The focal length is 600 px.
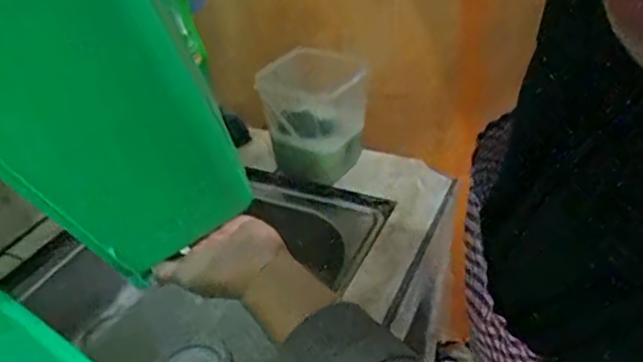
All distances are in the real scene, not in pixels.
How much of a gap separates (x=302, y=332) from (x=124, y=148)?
43.3cm

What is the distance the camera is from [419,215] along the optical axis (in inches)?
30.91

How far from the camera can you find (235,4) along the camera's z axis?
93.8 centimetres

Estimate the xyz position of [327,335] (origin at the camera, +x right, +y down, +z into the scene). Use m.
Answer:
(0.004, 0.103, 0.397)

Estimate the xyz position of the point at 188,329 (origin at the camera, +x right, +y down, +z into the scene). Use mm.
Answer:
(-189, 211, 847)

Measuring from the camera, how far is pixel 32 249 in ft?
2.61

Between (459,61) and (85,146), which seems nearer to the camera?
(85,146)

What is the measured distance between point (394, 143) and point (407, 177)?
0.847 feet

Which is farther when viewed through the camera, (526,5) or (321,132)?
(526,5)

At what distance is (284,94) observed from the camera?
82.2 cm

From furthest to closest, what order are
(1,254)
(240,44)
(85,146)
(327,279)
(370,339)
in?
(240,44)
(327,279)
(1,254)
(85,146)
(370,339)

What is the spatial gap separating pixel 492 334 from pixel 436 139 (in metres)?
0.90

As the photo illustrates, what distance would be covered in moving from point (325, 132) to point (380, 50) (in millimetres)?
227

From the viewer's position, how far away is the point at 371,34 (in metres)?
0.96

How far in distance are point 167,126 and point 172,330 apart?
287 mm

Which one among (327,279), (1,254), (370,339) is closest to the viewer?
(370,339)

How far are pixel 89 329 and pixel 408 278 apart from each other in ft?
1.47

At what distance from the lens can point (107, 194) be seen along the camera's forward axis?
0.76 metres

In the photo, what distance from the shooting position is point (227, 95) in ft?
3.41

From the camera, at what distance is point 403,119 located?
107.3 cm

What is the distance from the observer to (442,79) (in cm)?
107.2

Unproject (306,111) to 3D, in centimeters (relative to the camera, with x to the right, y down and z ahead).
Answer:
(-2.0, -9.6, 82.5)

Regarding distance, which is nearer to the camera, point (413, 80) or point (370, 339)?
point (370, 339)
